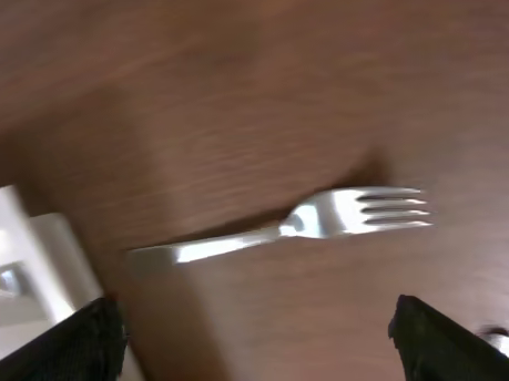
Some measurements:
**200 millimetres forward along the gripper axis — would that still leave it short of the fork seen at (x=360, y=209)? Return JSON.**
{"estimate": false}

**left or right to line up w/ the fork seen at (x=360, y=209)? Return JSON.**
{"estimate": "right"}

